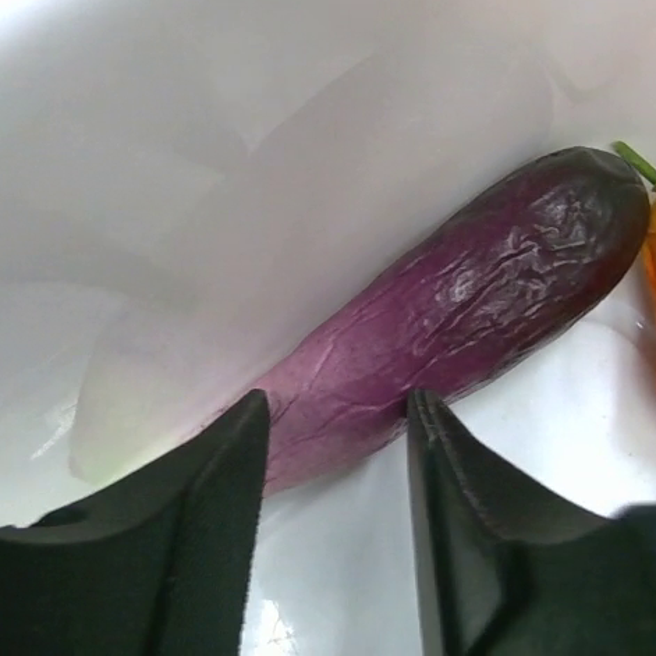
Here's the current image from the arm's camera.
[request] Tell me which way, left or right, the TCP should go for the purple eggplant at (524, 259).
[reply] Right.
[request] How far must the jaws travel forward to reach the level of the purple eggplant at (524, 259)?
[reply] About 0.025 m.
